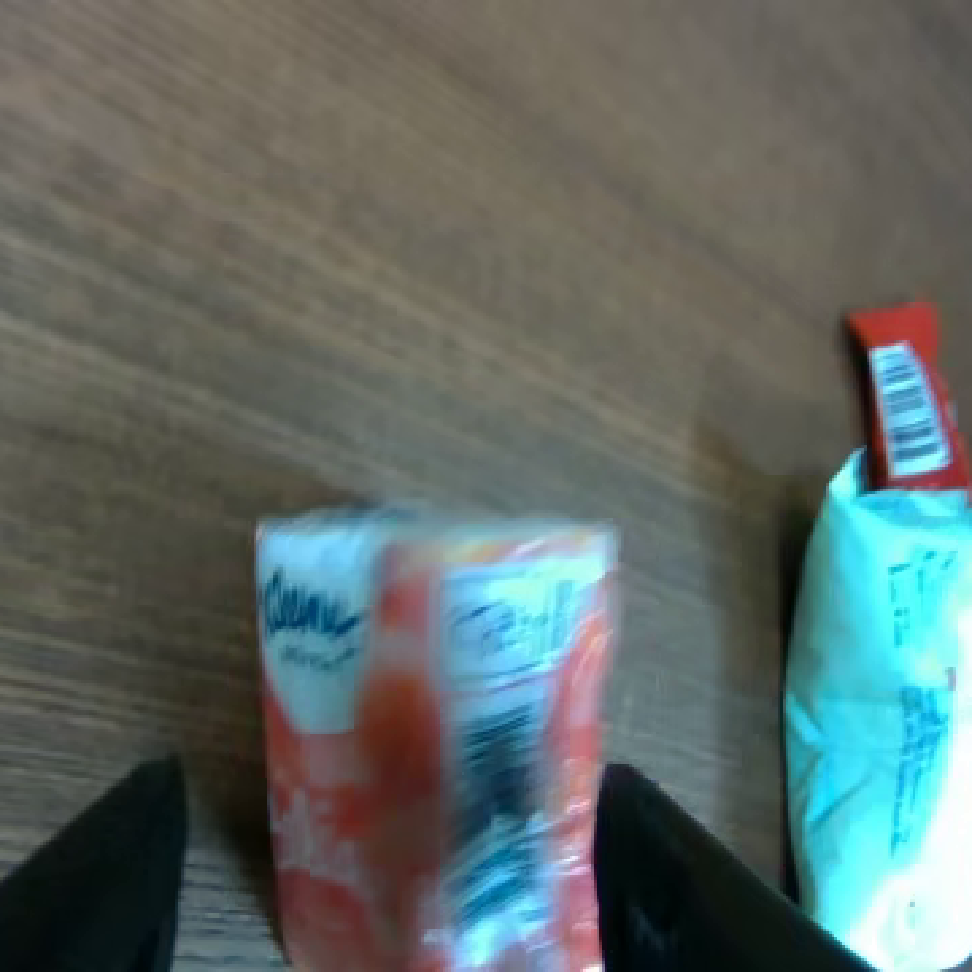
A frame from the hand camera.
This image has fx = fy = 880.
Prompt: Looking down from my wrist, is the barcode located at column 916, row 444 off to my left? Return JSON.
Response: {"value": false}

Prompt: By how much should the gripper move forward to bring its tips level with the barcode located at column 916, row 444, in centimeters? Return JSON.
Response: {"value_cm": 12.8}

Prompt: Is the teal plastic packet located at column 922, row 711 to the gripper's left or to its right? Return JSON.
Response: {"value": "right"}

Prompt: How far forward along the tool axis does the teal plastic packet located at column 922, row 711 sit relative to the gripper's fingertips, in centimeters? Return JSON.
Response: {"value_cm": 7.2}

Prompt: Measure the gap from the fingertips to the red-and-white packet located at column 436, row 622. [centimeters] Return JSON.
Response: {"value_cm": 2.3}

